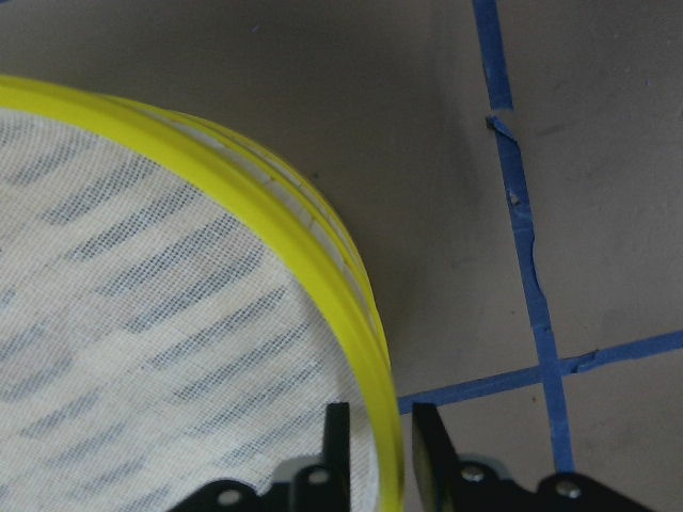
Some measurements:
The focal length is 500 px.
(1) Say the depth of the spot at pixel column 219, row 47.
Solution: 0.219 m
(2) Say the depth of the spot at pixel column 157, row 97.
Solution: 0.223 m
(3) Say the depth of the spot at pixel column 647, row 25.
Solution: 0.217 m
(4) Say the depth of the spot at pixel column 186, row 227.
Solution: 0.143 m
(5) Say the depth of the spot at pixel column 290, row 16.
Solution: 0.216 m
